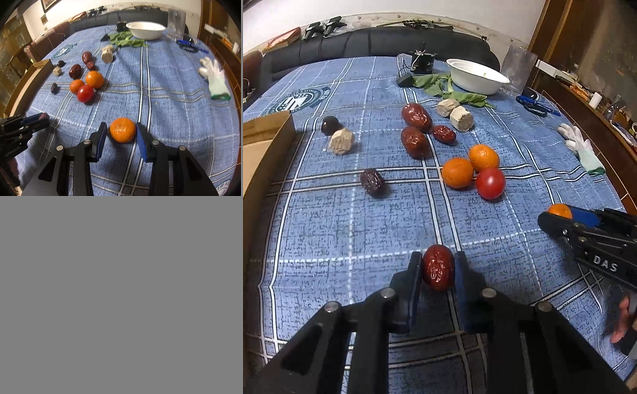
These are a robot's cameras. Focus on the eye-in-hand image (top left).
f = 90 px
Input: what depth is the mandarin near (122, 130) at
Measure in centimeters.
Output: The mandarin near (122, 130) sits about 10.0 centimeters away.
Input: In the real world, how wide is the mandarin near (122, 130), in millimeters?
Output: That'd be about 31 millimeters.
